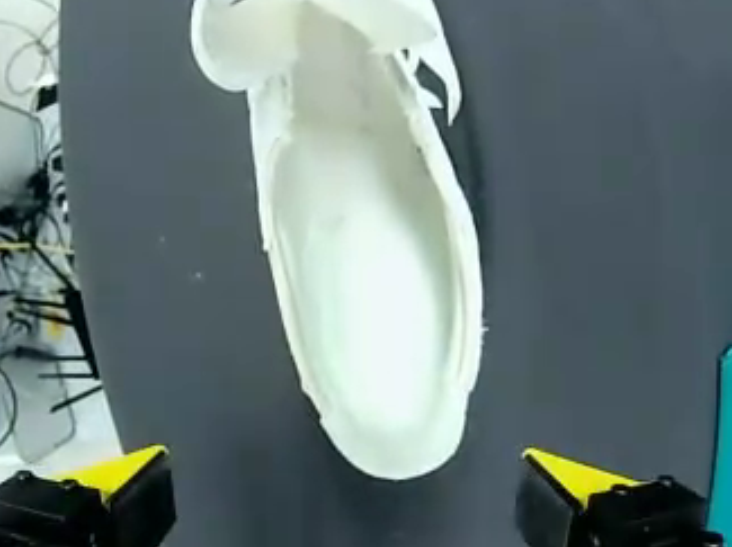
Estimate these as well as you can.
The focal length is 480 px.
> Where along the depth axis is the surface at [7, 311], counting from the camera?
Approximately 86.7 centimetres
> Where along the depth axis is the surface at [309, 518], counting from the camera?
Approximately 26.7 centimetres
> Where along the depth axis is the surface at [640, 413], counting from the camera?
Approximately 26.3 centimetres
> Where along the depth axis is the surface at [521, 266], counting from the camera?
Approximately 26.0 centimetres
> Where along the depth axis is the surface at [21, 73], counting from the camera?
Approximately 100.6 centimetres
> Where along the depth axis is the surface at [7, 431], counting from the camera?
Approximately 68.9 centimetres
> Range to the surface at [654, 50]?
Approximately 25.5 centimetres
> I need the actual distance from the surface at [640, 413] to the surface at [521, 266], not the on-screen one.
Approximately 13.0 centimetres
